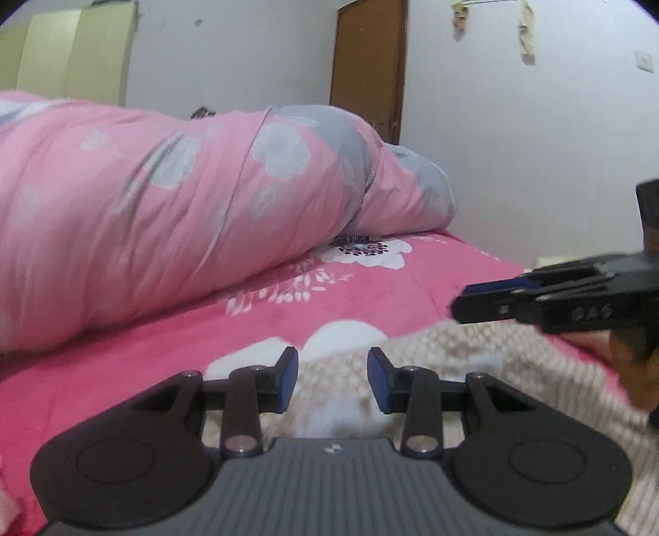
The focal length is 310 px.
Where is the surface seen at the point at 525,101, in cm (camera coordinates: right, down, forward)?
(86.4, -79.7, 99.3)

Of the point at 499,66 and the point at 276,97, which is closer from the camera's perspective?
the point at 499,66

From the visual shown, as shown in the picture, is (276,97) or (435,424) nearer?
(435,424)

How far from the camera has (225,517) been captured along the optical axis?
1.39 inches

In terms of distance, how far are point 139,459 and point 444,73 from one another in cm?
180.1

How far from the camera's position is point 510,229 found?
1.299 m

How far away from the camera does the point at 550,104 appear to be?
0.895 meters

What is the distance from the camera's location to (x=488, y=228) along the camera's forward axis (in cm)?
141.6

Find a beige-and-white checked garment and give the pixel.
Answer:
(474, 355)

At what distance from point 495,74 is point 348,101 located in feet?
3.961

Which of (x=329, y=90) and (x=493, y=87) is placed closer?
(x=493, y=87)

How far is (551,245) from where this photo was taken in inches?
44.40

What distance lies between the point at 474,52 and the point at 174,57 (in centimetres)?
190.4

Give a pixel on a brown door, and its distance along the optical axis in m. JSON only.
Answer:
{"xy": [367, 62], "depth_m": 1.699}

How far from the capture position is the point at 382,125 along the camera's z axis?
5.889 feet

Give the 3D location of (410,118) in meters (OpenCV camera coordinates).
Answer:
(0.463, -0.959, 1.611)

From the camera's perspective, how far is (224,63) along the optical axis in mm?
1689

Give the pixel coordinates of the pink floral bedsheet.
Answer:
(371, 297)

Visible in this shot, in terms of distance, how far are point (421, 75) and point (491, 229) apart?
0.962m

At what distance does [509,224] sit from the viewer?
1296 mm
